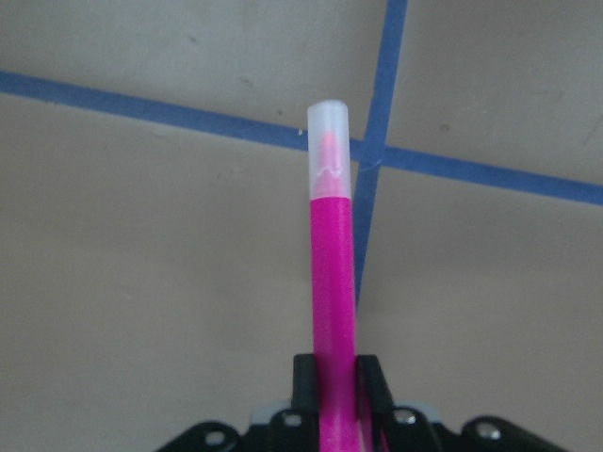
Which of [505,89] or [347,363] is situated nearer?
[347,363]

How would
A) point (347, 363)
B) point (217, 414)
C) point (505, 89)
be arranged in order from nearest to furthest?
point (347, 363), point (217, 414), point (505, 89)

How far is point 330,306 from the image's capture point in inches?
5.83

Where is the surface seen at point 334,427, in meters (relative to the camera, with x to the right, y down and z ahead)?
(0.008, 0.051, 0.110)

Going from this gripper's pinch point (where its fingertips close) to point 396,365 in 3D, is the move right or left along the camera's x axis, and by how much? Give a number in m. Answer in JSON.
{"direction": "right", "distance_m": 0.030}

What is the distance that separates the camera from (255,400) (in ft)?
0.63

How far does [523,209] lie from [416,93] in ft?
0.24

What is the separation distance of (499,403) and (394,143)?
0.13 meters

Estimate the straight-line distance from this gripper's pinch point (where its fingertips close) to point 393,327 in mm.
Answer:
50

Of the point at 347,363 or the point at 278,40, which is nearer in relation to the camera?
the point at 347,363

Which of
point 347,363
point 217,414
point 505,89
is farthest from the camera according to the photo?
point 505,89

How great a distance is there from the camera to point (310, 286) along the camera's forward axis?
19.8 cm

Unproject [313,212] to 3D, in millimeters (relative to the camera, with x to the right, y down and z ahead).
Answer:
(4, -5, 160)

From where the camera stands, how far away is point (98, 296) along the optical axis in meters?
0.19

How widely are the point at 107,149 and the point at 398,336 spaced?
157mm

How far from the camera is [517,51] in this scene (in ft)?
0.71

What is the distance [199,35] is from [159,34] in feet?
0.06

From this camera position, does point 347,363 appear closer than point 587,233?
Yes

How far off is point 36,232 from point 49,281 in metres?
0.02

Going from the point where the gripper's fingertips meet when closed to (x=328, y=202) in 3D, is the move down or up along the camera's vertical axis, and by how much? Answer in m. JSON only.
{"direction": "up", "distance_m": 0.066}

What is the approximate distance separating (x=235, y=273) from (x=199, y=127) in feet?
0.23

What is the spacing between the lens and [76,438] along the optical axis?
0.613ft

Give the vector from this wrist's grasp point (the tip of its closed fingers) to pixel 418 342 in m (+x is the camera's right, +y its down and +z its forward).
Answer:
(0.041, -0.005, 0.039)

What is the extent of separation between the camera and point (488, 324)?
0.662 feet

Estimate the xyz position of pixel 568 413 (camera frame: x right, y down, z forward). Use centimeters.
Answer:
(12.2, 8.6, 20.0)

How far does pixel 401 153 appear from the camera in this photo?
0.21 m

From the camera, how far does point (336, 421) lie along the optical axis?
4.46 inches
